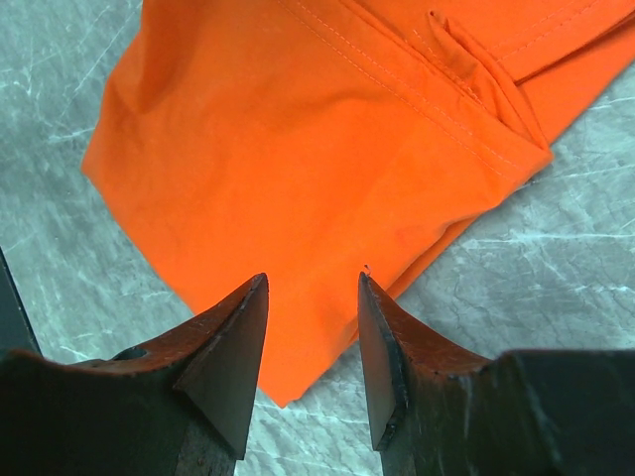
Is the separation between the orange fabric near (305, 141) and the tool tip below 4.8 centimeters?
nope
